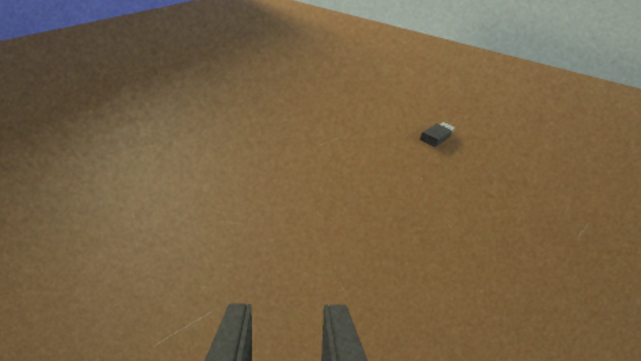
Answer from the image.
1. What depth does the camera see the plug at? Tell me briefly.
Somewhere near 0.326 m.
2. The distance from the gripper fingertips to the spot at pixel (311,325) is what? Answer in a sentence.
The spot at pixel (311,325) is 0.084 m away.
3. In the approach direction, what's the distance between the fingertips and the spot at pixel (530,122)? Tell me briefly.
0.320 m ahead.
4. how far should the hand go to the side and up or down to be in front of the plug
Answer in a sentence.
Slide 0.129 m to the right and 0.017 m up.
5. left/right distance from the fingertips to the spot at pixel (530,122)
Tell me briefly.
Should be 0.257 m to the right.
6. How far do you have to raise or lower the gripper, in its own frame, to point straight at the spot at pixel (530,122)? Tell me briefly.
Roughly 0.018 m up.
